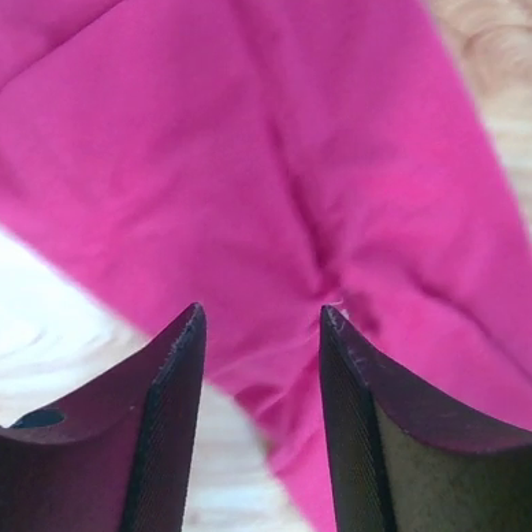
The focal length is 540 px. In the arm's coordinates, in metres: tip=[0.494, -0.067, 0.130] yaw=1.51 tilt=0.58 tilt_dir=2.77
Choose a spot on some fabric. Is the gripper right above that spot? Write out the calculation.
Fabric: at (211, 110)
Spot straight below the gripper: (216, 216)
Offset right in the image ≈ -0.002 m
Offset up in the image ≈ 0.050 m
Image right, in the arm's axes = (cos(yaw), sin(yaw)) = (cos(1.51), sin(1.51)) = (0.061, 0.998)
Image up, in the arm's axes = (-sin(yaw), cos(yaw)) = (-0.998, 0.061)
Move = offset right × image right + offset up × image up = -0.002 × (0.061, 0.998) + 0.050 × (-0.998, 0.061) = (-0.050, 0.001) m
Target = tip + move = (0.494, -0.067) + (-0.050, 0.001) = (0.444, -0.066) m
Length of the move = √((-0.050)² + 0.001²) = 0.050 m
Lined up (within 0.02 m)? 0.050 ≥ 0.02, so no
